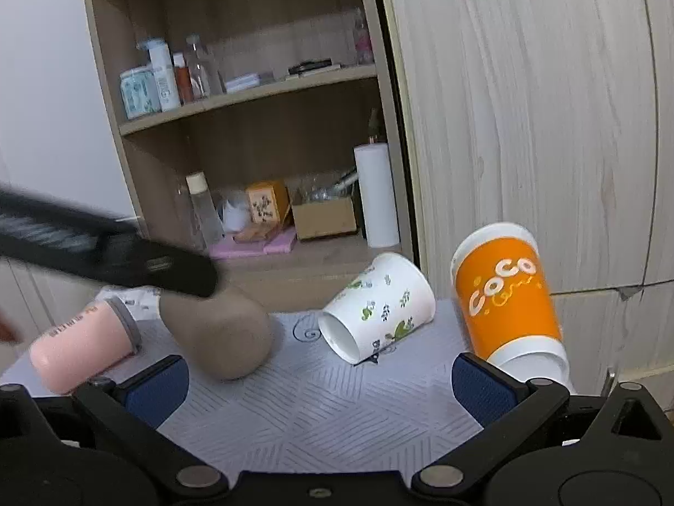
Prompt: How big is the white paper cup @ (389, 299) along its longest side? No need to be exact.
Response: 10 centimeters

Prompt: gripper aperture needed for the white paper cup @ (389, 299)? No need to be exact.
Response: 6 centimeters

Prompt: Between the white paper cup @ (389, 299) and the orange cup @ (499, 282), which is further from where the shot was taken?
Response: The white paper cup

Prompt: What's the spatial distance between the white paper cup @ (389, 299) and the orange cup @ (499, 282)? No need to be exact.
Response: 9 centimeters

